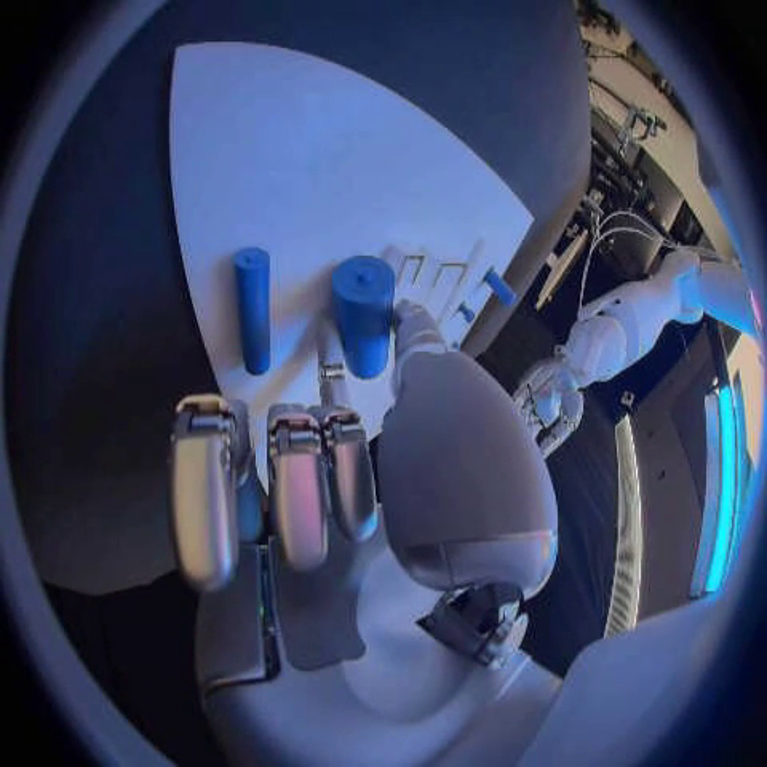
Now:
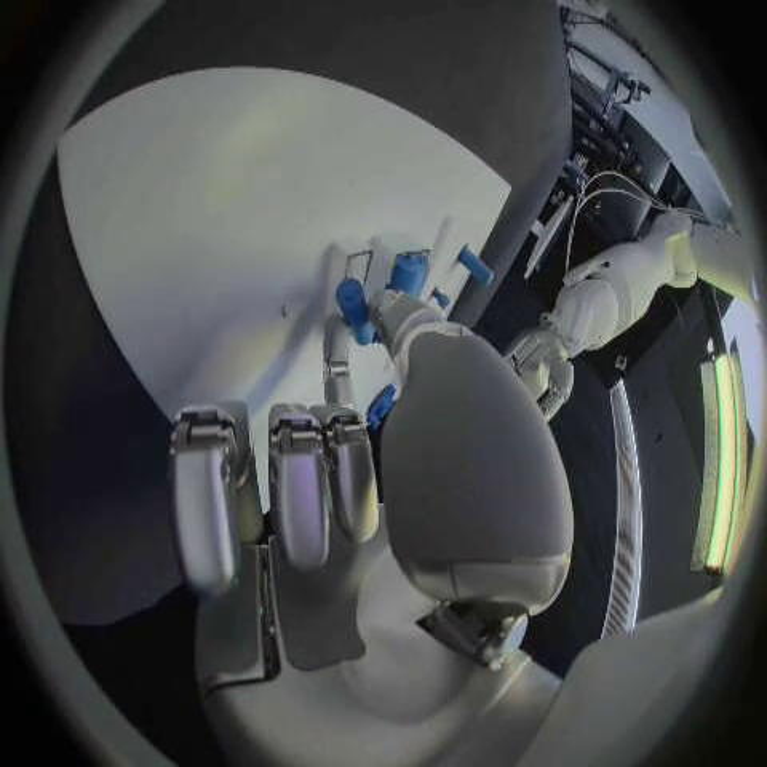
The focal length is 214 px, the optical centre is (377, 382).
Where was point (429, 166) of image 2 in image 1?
[469, 190]
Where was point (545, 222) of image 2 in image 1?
[559, 255]
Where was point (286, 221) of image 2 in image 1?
[354, 213]
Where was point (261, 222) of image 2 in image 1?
[334, 208]
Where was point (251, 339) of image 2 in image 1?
[302, 318]
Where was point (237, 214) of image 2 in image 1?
[316, 194]
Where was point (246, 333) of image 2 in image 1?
[300, 311]
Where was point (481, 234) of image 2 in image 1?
[504, 258]
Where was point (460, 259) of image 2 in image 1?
[487, 279]
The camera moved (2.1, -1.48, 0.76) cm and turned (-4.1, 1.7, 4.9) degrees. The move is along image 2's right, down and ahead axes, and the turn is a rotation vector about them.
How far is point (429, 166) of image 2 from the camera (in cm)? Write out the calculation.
Same point in image 1: (469, 190)
Lens distortion: too large to triangulate
Depth ≈ 11.4 cm
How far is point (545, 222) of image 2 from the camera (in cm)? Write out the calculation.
Same point in image 1: (559, 255)
Lens distortion: too large to triangulate
Depth ≈ 103.1 cm
